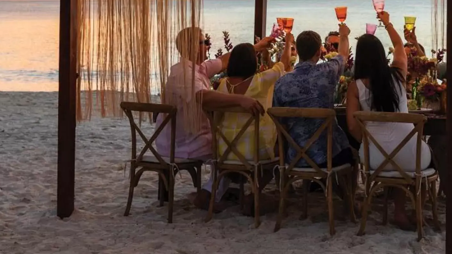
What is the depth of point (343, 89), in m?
6.23
